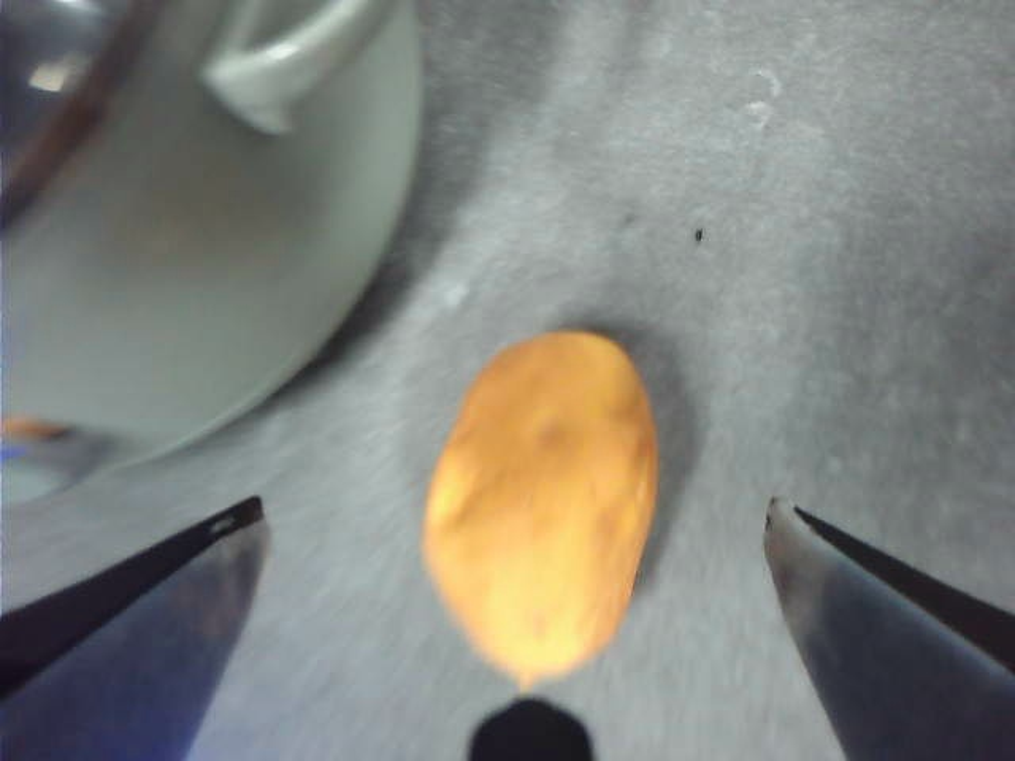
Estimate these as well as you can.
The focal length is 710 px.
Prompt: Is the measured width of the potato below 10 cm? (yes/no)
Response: Yes.

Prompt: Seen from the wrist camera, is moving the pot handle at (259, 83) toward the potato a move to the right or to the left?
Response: right

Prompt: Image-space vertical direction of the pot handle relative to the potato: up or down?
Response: up

